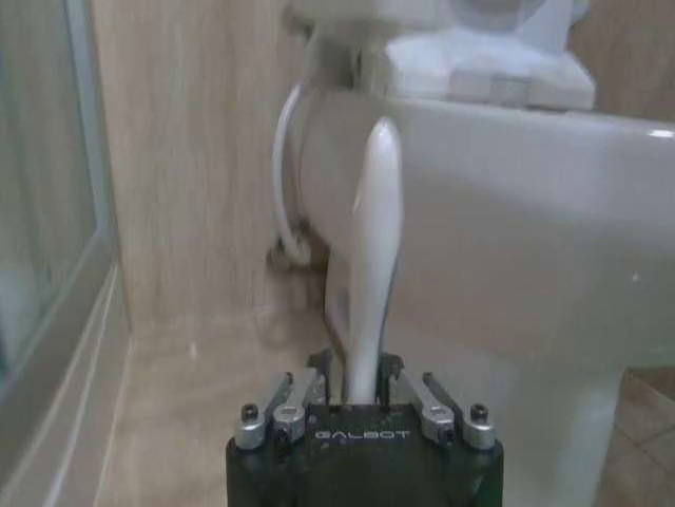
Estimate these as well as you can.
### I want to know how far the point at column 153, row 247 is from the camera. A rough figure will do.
724 mm

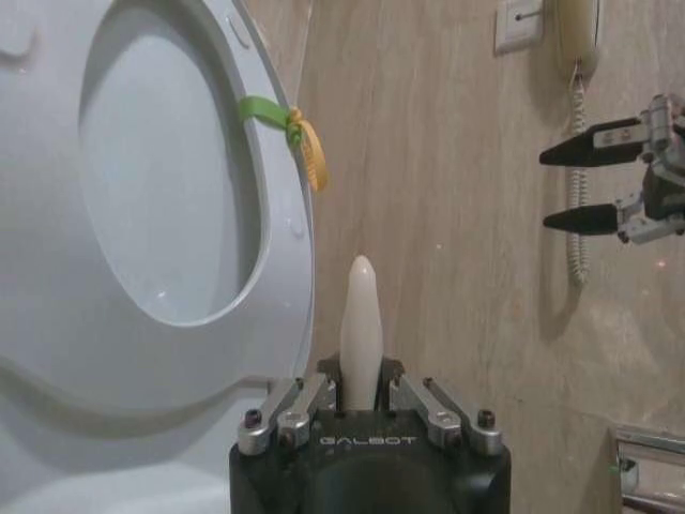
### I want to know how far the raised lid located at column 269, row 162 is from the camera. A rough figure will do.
463 mm

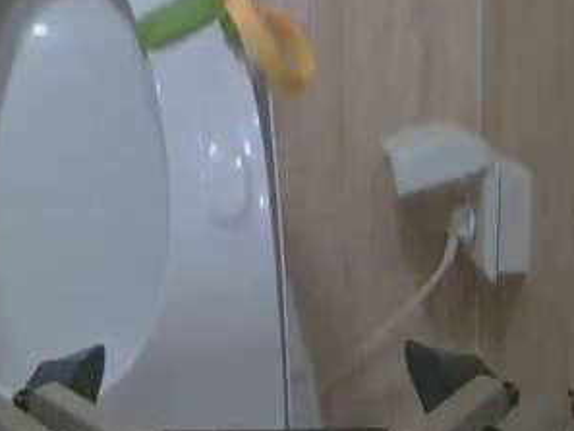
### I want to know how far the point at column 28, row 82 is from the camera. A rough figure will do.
563 mm

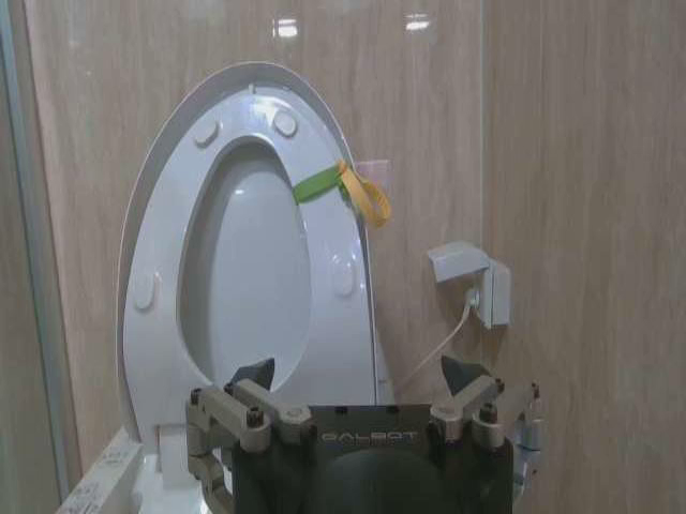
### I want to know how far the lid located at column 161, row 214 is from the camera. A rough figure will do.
552 mm

